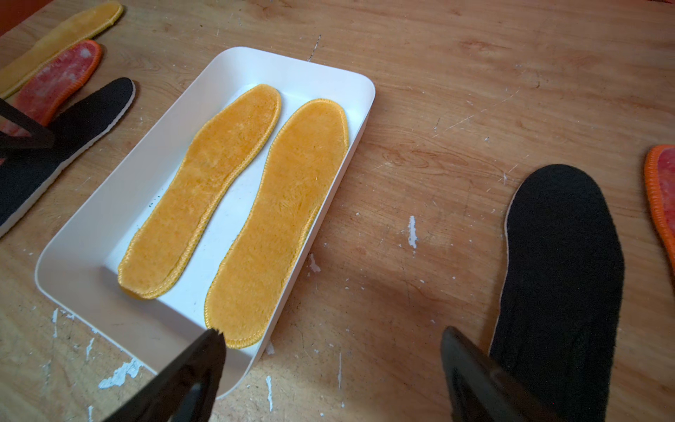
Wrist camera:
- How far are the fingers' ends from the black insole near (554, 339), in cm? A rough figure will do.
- Something like 17 cm.
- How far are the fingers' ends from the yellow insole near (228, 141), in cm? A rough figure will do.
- Something like 22 cm.
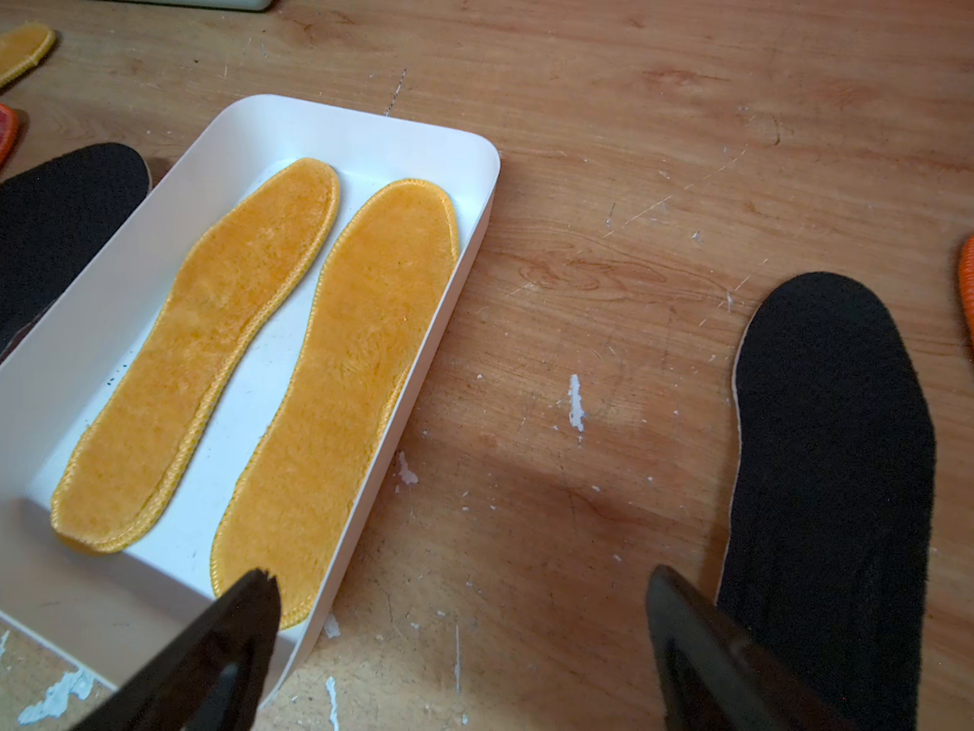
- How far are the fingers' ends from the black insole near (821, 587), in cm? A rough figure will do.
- Something like 16 cm.
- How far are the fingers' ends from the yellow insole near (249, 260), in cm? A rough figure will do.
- Something like 22 cm.
